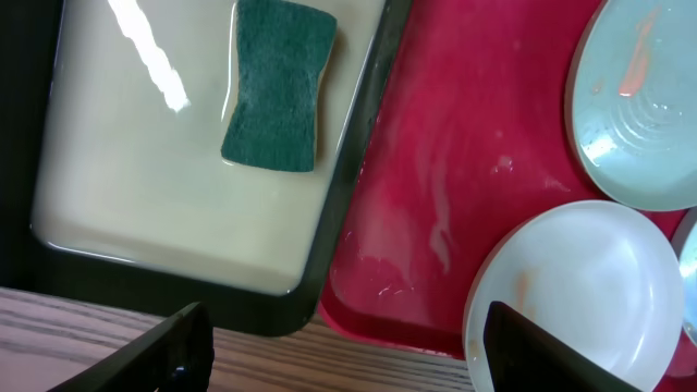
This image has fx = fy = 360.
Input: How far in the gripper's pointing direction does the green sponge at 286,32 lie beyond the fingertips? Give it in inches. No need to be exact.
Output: 5 inches
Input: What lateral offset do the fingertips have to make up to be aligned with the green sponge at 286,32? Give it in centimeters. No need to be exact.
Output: Left: 3 centimeters
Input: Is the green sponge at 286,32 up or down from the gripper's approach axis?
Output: Up
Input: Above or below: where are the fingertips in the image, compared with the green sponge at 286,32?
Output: Below
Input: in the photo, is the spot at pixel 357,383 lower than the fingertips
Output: Yes
